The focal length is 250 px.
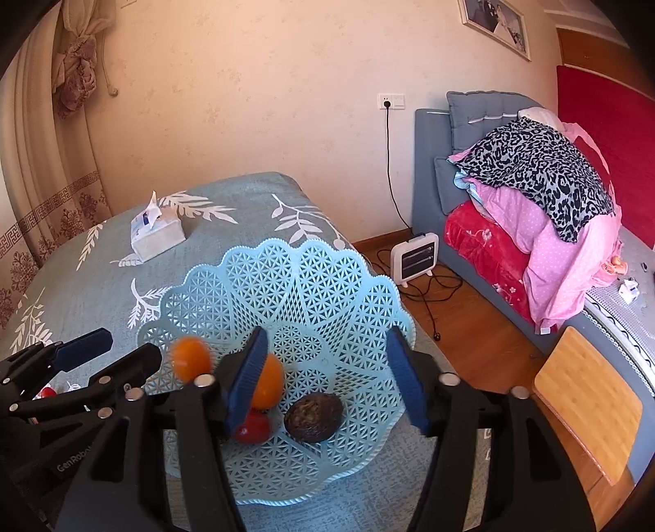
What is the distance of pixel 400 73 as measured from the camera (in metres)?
1.04

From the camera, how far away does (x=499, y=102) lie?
41.07 inches

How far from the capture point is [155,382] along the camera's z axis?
151mm

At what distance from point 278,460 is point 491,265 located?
1.23 meters

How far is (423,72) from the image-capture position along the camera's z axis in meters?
1.06

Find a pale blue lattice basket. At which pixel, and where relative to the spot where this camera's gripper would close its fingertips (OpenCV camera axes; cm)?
(287, 278), offset (-3.6, -2.7, 11.0)

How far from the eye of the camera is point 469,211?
1.14 meters

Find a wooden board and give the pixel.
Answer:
(590, 405)

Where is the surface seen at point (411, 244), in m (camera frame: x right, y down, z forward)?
(0.443, -0.122, 1.227)

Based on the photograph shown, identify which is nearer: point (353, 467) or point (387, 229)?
point (353, 467)

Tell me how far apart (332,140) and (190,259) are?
1061 mm

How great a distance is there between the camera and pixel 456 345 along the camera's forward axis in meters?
0.99

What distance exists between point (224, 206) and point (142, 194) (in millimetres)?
844

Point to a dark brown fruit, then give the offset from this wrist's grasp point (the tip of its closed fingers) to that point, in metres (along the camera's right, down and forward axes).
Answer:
(313,418), offset (-0.007, 0.054, 0.005)

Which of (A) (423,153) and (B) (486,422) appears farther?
(A) (423,153)

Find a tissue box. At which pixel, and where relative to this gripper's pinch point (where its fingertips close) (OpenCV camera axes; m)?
[158,235], offset (-0.272, -0.090, 0.215)

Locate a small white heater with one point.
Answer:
(416,258)

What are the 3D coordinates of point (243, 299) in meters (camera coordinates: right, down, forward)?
(-0.079, 0.030, 0.238)

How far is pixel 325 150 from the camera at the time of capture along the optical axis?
1.17m

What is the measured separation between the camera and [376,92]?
3.522 ft

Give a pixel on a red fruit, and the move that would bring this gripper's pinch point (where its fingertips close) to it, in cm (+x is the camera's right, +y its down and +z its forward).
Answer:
(254,428), offset (-4.6, 6.7, 0.6)

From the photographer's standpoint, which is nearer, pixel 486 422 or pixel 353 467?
pixel 486 422

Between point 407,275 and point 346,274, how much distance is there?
1.19 meters
